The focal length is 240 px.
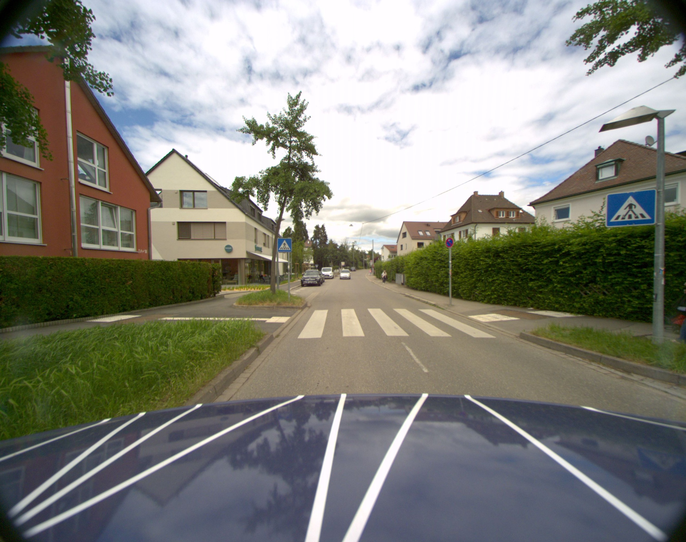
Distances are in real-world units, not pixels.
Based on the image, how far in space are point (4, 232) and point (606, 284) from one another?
18340 millimetres

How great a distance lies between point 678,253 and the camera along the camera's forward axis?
221 inches

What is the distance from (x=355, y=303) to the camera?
1185 cm

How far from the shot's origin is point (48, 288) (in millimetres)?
6321

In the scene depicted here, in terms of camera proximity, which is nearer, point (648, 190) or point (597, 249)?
point (597, 249)

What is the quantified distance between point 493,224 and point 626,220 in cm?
3358

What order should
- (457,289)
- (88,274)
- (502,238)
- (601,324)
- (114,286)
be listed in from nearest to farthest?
(601,324)
(88,274)
(114,286)
(502,238)
(457,289)

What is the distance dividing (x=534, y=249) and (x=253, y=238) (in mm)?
23856

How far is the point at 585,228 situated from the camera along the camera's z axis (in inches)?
293

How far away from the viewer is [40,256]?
861 cm

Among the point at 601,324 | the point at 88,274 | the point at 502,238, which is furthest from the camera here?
the point at 502,238

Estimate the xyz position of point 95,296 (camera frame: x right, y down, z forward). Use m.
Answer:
(-7.47, 0.67, 7.24)

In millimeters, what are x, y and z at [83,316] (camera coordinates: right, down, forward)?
(-7588, 1249, 7006)

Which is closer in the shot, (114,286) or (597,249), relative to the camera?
(597,249)

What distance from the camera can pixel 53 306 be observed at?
6.42m

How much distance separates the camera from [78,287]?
6854 mm

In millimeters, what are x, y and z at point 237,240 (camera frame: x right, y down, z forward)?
(-10325, -3142, 23154)

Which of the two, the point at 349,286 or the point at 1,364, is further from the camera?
the point at 349,286

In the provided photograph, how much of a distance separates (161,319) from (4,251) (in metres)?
5.24

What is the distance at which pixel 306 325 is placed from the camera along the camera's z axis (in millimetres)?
7438

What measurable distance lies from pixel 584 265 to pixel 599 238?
82 centimetres

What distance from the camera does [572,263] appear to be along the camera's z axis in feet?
23.9

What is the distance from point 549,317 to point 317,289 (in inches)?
624
